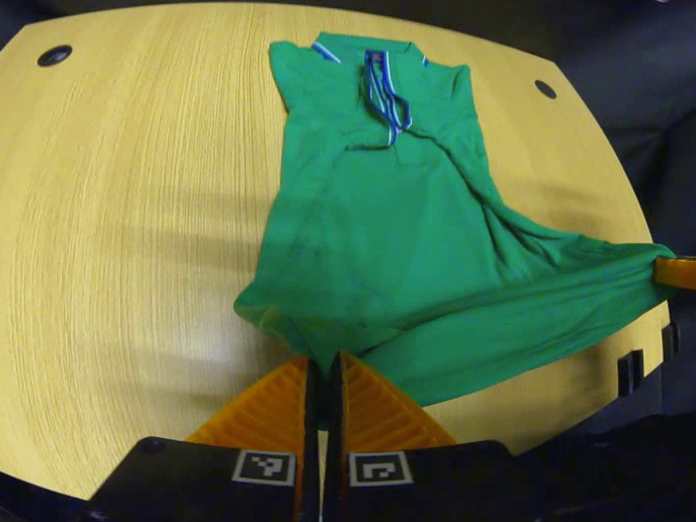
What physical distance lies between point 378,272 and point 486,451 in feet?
0.686

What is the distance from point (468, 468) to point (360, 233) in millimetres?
234

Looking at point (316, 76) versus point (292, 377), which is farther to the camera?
point (316, 76)

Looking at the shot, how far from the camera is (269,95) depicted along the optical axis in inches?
11.50

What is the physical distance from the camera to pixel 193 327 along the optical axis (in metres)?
0.232

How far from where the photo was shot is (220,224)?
0.832 ft

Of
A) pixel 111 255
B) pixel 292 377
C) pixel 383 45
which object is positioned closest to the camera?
pixel 292 377

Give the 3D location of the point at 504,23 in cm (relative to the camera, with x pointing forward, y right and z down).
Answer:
(35.1, 27.2, -44.0)

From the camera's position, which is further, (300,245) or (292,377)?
(300,245)

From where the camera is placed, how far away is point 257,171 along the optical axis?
0.905 ft

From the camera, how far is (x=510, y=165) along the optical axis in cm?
33.7

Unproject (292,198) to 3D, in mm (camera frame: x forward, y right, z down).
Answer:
(269, -47, -60)

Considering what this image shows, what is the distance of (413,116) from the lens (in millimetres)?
312

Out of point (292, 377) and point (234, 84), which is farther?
point (234, 84)

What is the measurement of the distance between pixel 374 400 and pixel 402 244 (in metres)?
0.191

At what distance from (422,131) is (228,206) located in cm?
21.7

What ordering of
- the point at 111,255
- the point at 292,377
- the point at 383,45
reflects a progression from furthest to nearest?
the point at 383,45
the point at 111,255
the point at 292,377

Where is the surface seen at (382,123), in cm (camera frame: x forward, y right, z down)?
(30.6, 3.8, -16.0)

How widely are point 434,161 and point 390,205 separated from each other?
81 millimetres

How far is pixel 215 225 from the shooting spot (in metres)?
0.252

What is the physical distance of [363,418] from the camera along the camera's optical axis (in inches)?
3.82

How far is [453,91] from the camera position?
0.343 meters

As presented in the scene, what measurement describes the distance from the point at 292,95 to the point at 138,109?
0.171 metres
